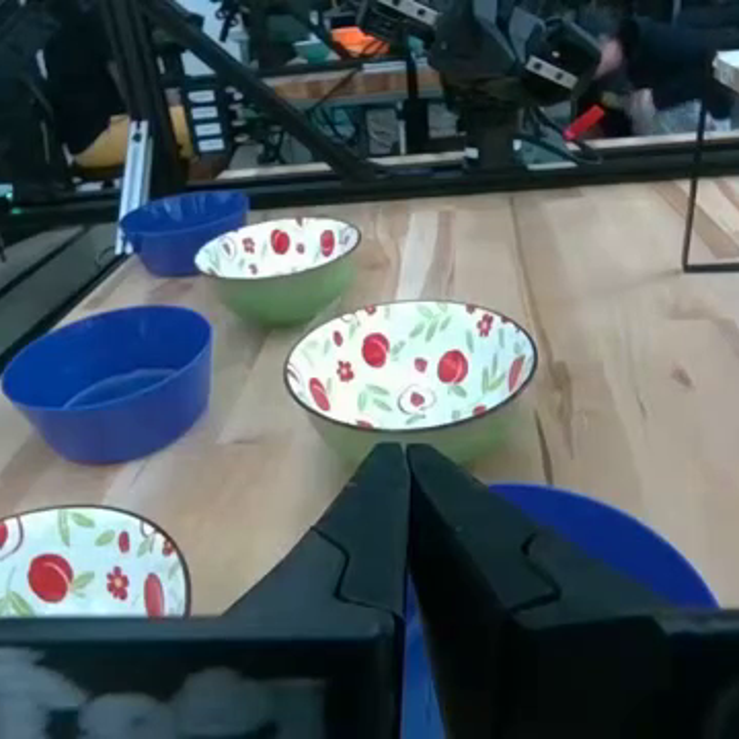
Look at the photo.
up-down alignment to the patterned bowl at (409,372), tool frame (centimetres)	8.0 down
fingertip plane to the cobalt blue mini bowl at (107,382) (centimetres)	30.8
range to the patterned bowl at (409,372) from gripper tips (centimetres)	27.4
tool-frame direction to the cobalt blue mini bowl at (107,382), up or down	down
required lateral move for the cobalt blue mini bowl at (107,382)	left
